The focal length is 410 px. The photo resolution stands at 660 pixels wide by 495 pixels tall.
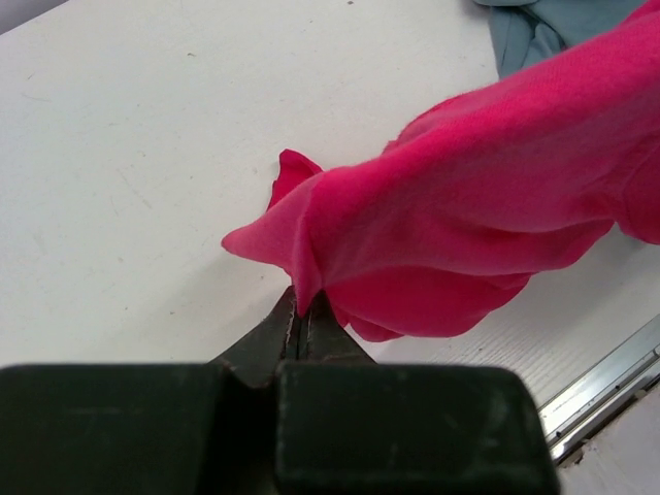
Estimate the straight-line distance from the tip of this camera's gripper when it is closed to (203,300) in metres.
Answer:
0.278

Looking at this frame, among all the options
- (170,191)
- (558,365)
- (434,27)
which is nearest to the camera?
(558,365)

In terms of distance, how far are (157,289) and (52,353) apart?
4.62 inches

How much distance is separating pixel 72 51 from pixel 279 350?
57.3 cm

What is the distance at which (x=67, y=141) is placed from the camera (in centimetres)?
46.0

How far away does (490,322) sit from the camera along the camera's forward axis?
38.4cm

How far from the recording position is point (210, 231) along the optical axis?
16.63 inches

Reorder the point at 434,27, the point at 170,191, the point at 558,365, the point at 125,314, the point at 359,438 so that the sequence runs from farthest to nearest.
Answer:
the point at 434,27, the point at 170,191, the point at 125,314, the point at 558,365, the point at 359,438

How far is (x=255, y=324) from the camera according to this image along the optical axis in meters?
0.394

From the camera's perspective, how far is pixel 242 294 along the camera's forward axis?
402 mm

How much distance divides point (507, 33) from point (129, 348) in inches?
21.14

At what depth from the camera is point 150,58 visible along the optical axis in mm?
488

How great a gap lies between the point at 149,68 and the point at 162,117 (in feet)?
0.239

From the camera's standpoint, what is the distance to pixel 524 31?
0.463 meters

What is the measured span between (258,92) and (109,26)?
0.220m

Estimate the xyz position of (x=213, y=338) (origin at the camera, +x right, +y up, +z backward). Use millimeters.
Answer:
(-105, -84, -391)

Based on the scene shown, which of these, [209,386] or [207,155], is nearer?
[209,386]

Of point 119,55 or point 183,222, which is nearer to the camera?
point 183,222

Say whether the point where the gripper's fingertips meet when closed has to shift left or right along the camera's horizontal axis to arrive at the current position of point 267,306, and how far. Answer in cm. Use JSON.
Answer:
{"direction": "left", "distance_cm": 4.8}

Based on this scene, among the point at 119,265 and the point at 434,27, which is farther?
the point at 434,27

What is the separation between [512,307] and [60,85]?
567mm

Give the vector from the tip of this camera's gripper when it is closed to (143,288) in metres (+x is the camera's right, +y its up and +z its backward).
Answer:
(-0.175, -0.021, -0.258)

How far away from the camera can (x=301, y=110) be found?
0.459 meters

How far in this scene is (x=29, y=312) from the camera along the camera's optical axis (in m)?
0.405

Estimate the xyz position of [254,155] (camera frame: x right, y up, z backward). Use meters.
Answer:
(-0.075, 0.106, -0.445)

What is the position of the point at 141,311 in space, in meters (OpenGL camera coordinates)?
(-0.180, -0.060, -0.401)

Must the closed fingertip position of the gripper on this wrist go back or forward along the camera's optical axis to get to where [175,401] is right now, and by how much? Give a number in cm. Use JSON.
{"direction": "back", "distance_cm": 11.6}
